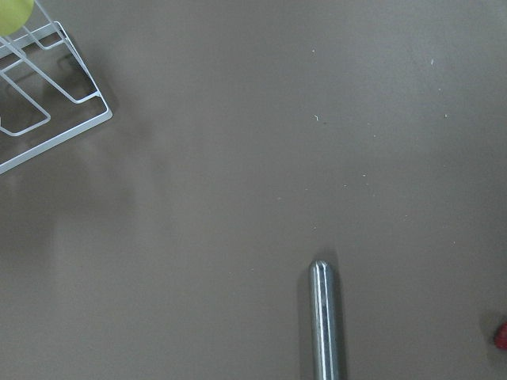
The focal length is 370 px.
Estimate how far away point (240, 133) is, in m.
0.408
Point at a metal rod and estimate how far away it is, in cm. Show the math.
Position in the image: (321, 271)
Opposite edges: (312, 321), (335, 319)
Size in the image = √((335 - 312)² + (321 - 319)²) = 23 px
Real size ≈ 2.2 cm
Depth = focal length × real size / size in the image = 370 × 2.2 / 23 = 35.4 cm
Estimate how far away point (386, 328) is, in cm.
37.3
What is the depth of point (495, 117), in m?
0.433
